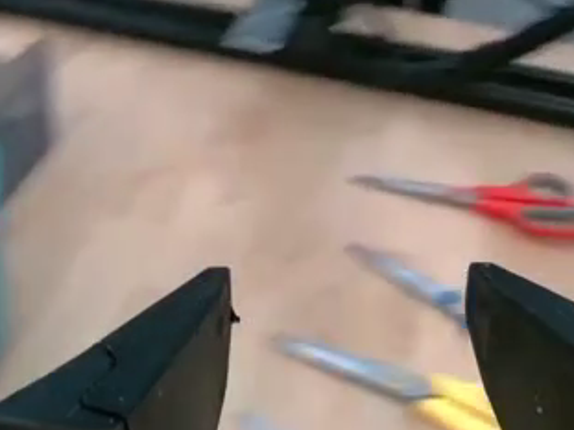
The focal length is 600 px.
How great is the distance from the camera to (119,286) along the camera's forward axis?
40.1 cm

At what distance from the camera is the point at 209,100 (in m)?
0.550

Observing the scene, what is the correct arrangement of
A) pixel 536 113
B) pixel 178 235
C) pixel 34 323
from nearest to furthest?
pixel 34 323
pixel 178 235
pixel 536 113

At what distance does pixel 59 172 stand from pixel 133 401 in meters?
0.441

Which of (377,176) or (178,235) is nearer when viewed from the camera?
(178,235)

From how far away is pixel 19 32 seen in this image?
0.605 meters

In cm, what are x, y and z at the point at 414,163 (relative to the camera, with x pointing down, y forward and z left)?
(-4.5, 51.3, -10.9)

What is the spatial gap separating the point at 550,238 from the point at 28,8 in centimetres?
55.1

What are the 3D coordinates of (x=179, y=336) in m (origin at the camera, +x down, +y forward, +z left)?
(0.015, 0.077, 0.014)

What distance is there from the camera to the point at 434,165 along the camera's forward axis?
51.3 centimetres

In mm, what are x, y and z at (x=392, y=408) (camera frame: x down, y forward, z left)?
(113, 357, -62)

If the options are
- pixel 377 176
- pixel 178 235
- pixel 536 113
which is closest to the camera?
pixel 178 235

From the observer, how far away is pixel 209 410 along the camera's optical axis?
9.1cm

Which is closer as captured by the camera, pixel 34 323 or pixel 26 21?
pixel 34 323

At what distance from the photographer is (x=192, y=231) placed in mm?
440

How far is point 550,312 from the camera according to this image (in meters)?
0.083

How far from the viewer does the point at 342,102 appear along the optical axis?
568 mm

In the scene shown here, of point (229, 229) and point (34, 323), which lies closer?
point (34, 323)

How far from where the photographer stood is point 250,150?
507 millimetres

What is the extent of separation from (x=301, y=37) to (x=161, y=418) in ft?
1.798

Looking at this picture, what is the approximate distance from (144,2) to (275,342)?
43.1 centimetres

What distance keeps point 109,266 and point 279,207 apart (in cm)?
13.3

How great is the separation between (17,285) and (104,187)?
0.102 m
